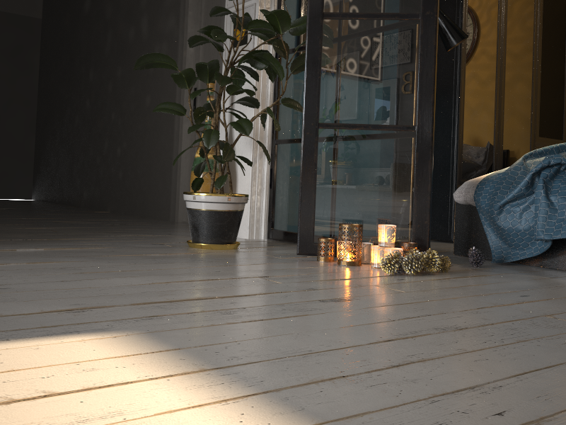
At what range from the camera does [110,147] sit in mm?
6659

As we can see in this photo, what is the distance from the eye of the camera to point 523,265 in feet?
10.6

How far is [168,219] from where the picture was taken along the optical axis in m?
5.51

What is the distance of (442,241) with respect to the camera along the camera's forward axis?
4577 millimetres

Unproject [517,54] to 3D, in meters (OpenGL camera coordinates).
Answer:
(1.81, 1.22, -4.75)

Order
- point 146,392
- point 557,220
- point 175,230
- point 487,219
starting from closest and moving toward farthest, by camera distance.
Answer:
point 146,392
point 557,220
point 487,219
point 175,230

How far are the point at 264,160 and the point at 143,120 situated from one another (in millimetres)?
2320

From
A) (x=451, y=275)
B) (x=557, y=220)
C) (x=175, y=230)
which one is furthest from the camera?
(x=175, y=230)

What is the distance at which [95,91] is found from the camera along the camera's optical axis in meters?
7.07

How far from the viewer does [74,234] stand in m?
3.88

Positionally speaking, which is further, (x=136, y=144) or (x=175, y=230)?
(x=136, y=144)

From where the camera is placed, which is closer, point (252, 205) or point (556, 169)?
point (556, 169)

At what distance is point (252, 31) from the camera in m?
3.42

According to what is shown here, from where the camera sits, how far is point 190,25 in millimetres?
5402

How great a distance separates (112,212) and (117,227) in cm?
202

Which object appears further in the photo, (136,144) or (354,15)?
(136,144)

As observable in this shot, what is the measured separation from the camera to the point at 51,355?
4.06 ft

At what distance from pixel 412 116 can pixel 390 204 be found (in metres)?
0.44

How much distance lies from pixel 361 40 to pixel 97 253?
163 centimetres

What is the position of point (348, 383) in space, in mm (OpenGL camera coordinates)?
(117, -305, -1146)

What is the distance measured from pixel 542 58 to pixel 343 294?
3734 mm

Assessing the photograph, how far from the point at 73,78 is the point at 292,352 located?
715cm

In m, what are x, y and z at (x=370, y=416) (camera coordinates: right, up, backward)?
(0.13, -0.31, -0.99)
